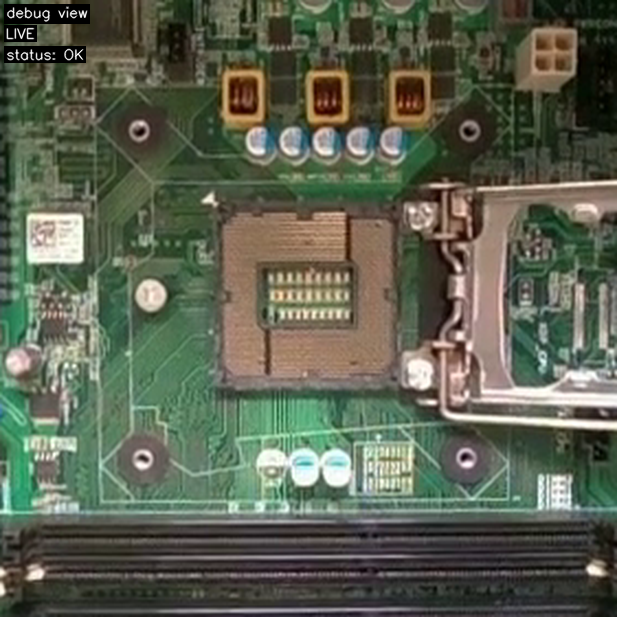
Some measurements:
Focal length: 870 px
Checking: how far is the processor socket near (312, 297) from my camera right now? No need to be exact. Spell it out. eight inches
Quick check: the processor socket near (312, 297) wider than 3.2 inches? no
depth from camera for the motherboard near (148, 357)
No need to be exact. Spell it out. eight inches
